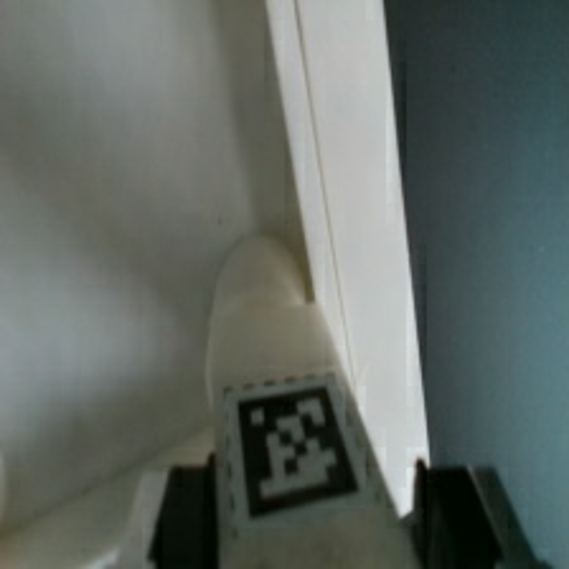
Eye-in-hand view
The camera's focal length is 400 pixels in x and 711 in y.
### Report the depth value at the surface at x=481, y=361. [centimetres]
16.3 cm

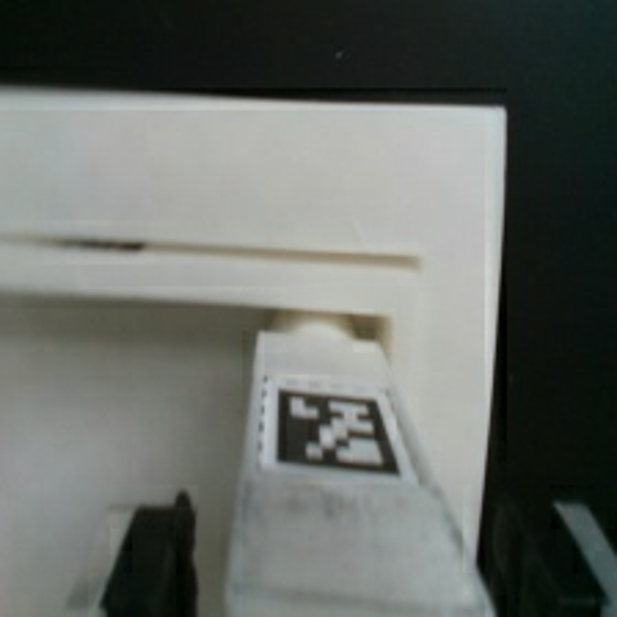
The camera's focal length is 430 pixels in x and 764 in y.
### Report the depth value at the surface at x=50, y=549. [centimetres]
14.1 cm

